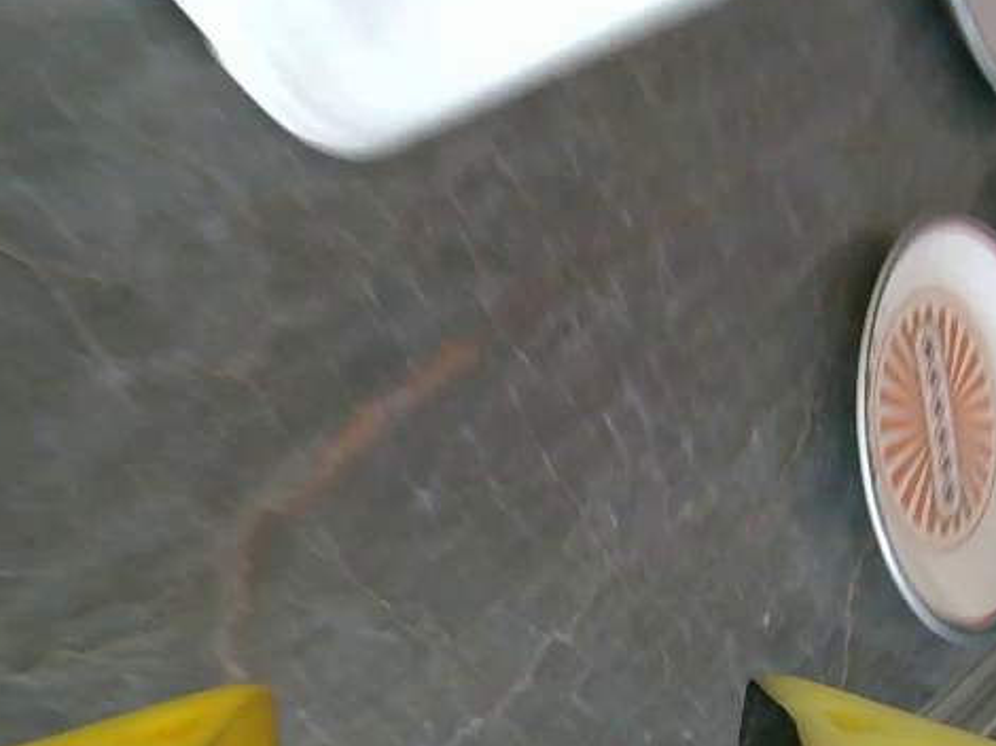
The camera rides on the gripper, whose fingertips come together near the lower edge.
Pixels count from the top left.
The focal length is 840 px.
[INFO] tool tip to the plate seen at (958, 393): 34.6 centimeters.
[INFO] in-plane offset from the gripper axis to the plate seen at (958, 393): 20.0 centimeters to the right and 8.0 centimeters down.
